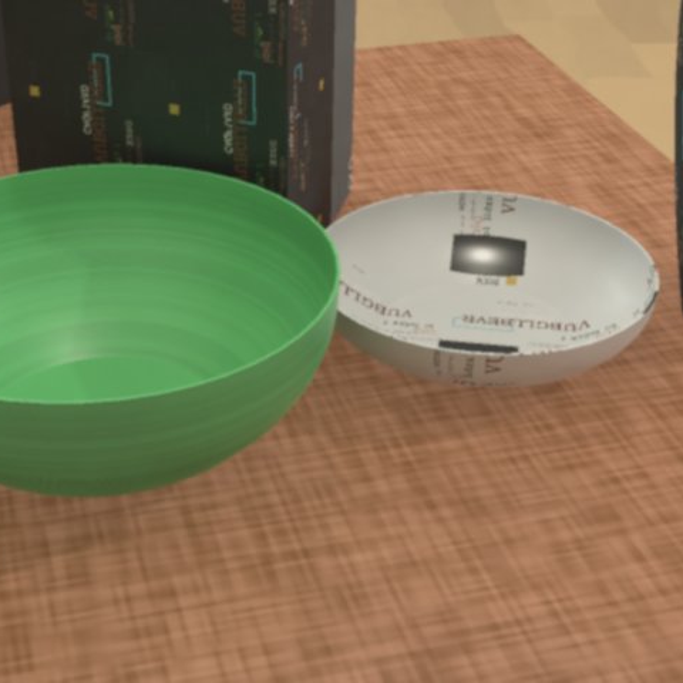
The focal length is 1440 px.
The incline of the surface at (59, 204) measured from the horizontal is 82 degrees.
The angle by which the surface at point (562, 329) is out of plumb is 90 degrees.
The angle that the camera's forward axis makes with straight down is 59 degrees.
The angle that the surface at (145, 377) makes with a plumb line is 90 degrees.
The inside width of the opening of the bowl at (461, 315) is 5 inches.
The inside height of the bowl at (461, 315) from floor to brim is 1 inch.
